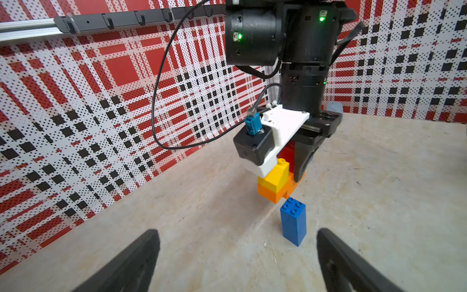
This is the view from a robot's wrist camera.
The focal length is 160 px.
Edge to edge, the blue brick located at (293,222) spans four centimetres.
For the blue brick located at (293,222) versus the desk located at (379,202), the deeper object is the desk.
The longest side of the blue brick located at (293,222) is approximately nine centimetres.
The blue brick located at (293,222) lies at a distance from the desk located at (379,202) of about twenty-one centimetres.
